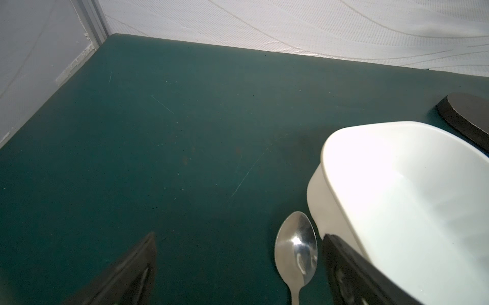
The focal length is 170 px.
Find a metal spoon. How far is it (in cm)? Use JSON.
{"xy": [296, 244], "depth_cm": 14.1}
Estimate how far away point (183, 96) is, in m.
0.255
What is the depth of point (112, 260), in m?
0.132
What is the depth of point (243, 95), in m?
0.272
